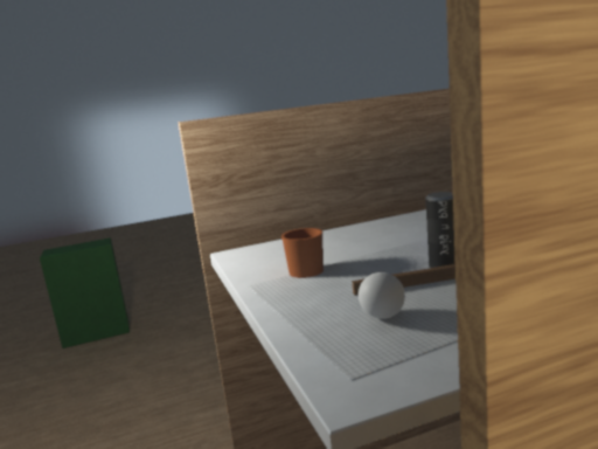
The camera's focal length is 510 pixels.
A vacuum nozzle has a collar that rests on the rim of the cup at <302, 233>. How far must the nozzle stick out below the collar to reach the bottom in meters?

0.069 meters.

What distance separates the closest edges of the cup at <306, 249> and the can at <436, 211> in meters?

0.188 meters.

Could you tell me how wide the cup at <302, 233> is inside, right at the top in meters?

0.069 meters.

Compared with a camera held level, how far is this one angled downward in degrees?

15 degrees.

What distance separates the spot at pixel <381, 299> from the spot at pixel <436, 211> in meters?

0.231 meters.

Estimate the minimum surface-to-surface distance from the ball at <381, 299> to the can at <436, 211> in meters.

0.158 meters.

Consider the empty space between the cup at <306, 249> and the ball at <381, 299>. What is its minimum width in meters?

0.180 meters.

